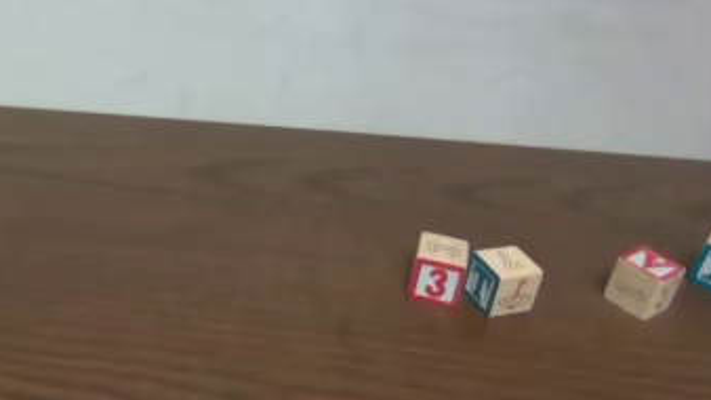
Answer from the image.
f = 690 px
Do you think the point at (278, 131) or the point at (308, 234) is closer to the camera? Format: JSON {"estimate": "point at (308, 234)"}
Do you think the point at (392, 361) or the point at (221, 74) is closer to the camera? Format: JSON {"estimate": "point at (392, 361)"}
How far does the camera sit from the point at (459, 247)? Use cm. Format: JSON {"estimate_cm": 41.7}
